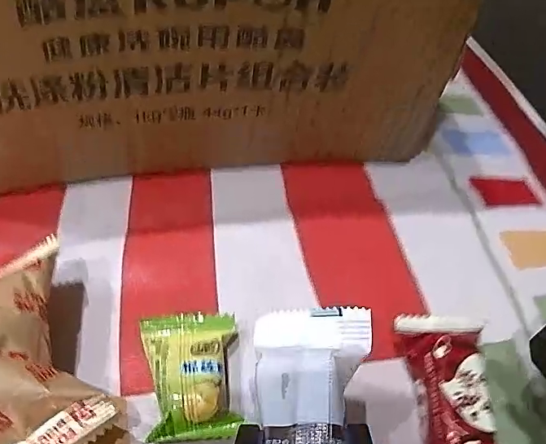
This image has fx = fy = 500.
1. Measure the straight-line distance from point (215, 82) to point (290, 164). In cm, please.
6.1 cm
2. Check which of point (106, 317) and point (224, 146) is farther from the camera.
point (224, 146)
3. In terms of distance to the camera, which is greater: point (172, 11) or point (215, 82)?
point (215, 82)
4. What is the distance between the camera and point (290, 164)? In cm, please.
22.6 cm
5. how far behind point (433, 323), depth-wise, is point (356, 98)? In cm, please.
3.5 cm
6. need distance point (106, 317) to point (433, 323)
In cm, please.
11.4 cm
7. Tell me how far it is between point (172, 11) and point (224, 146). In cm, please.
6.8 cm
